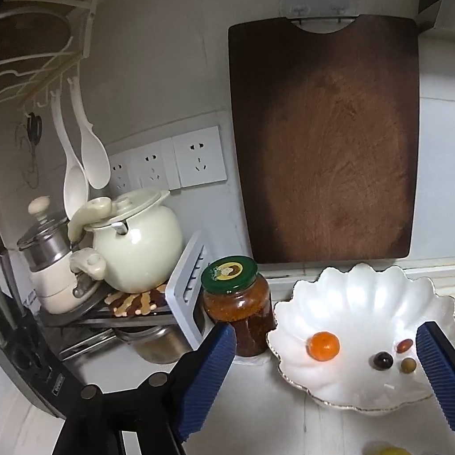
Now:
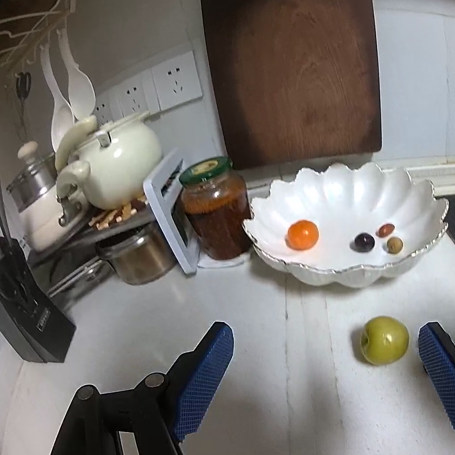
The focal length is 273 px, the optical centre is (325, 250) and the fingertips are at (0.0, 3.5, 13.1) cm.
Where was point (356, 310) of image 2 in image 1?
[370, 433]
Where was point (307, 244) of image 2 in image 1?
[327, 357]
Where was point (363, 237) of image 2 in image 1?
[382, 357]
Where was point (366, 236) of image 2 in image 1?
[386, 356]
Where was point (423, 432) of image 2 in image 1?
out of view
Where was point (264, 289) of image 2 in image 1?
[284, 397]
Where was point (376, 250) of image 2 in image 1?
[394, 368]
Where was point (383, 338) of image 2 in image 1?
out of view
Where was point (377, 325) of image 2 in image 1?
out of view
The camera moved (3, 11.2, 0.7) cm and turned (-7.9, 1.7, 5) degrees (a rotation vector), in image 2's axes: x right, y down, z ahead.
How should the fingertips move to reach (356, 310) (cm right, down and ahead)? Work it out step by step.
Match in image 1: (370, 433)
Lens distortion: too large to triangulate
Depth ≈ 31.4 cm
Right of the camera ≈ 3.7 cm
Down from the camera ≈ 7.0 cm
From the fingertips = (right, down, depth) − fingertips = (3.7, 7.0, 31.4) − (0.0, 3.5, 13.1) = (3.7, 3.5, 18.3) cm
Between the fingers? no
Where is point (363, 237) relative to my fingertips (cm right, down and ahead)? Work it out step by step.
Match in image 1: (382, 357)
Lens distortion: too large to triangulate
Depth ≈ 36.8 cm
Right of the camera = (x − centre x) × depth ÷ focal length = (363 − 325) × 36.8 ÷ 273 = 5.1 cm
Down from the camera = (y − centre y) × depth ÷ focal length = (237 − 250) × 36.8 ÷ 273 = -1.8 cm
From the fingertips = (right, down, depth) − fingertips = (5.1, -1.8, 36.8) − (0.0, 3.5, 13.1) = (5.1, -5.3, 23.7) cm
Between the fingers? no
